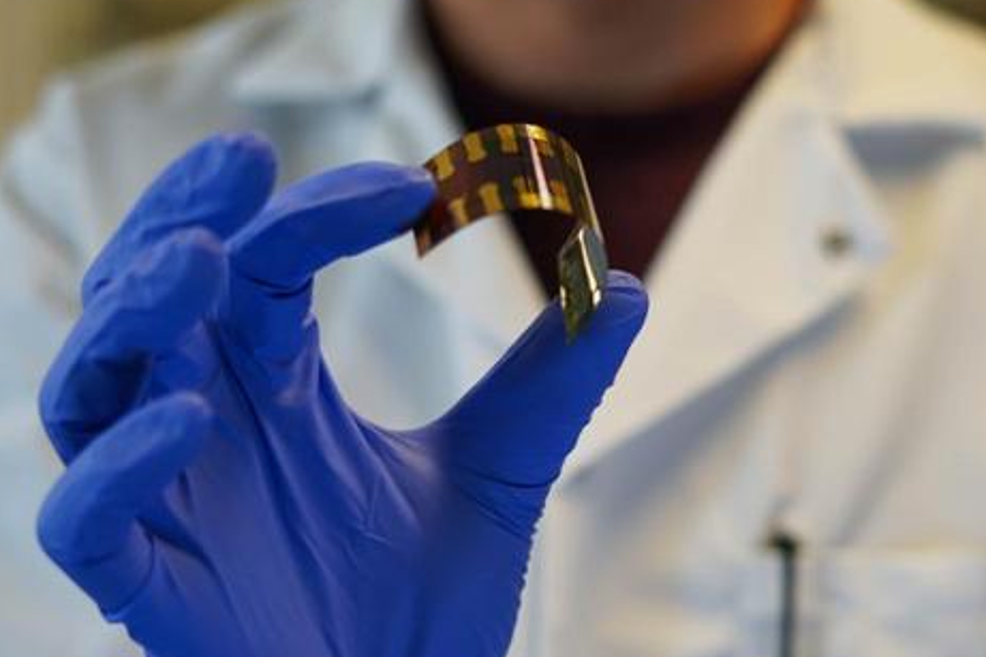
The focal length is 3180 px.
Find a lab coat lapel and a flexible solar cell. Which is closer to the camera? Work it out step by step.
Lab coat lapel: at (747, 262), depth ≈ 107.3 cm
Flexible solar cell: at (520, 187), depth ≈ 77.1 cm
Comparison: 77.1 < 107.3
Closer to the camera: flexible solar cell
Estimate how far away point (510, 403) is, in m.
0.81
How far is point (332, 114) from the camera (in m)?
1.13
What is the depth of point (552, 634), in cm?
100.9
